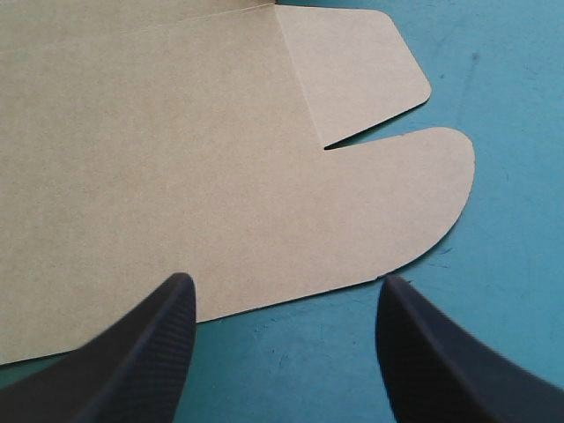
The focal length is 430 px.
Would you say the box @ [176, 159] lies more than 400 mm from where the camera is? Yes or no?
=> no
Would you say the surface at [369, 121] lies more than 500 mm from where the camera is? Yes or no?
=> no
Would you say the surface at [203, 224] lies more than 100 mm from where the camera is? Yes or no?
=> yes
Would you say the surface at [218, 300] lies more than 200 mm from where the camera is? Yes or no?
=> yes
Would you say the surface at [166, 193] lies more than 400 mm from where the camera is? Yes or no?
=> no
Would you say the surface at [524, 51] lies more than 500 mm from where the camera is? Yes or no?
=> no
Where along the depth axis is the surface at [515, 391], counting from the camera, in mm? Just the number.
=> 69
